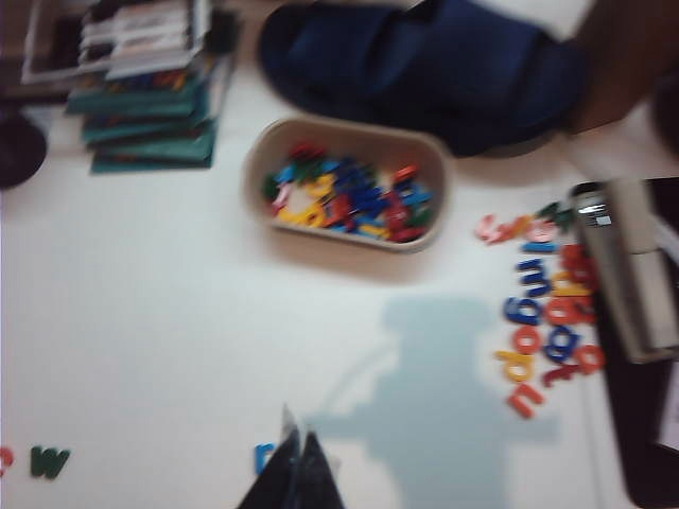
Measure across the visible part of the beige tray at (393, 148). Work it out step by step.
Physical size ≈ 18.8 cm
Opposite edges: (245, 165), (447, 198)
Size in the image = √((447 - 245)² + (198 - 165)²) = 205 px
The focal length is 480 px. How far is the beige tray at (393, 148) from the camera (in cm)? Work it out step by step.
Distance = focal length · physical size / size in the image = 480 · 18.8 / 205 = 44.0 cm
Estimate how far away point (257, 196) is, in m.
0.459
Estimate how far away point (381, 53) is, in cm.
46.4
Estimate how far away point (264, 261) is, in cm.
47.0
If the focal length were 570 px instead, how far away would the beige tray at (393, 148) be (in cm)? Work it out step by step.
Distance = focal length · physical size / size in the image = 570 · 18.8 / 205 = 52.3 cm
